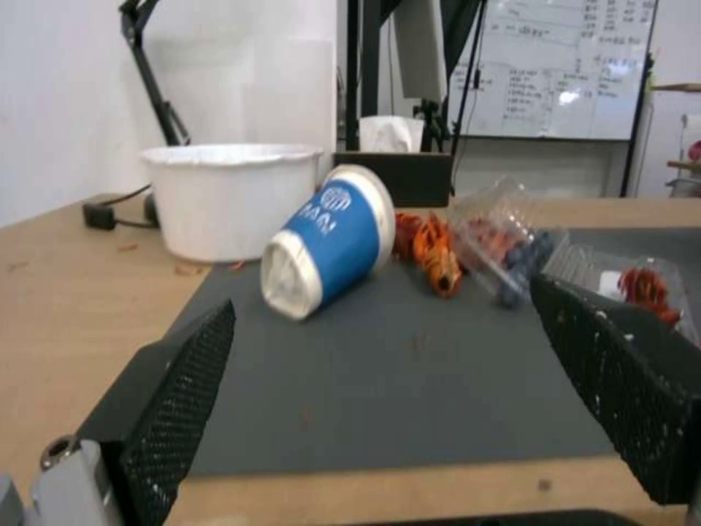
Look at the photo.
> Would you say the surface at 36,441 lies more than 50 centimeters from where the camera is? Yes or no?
No.
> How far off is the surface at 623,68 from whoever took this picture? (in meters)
The camera is 2.439 meters from the surface at 623,68.
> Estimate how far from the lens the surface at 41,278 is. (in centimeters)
37.3 centimeters, roughly.
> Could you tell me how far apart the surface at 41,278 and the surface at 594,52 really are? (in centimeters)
Approximately 305.9 centimeters.
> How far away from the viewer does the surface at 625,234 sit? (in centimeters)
That's 57.0 centimeters.
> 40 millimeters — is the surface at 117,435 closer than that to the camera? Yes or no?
No.
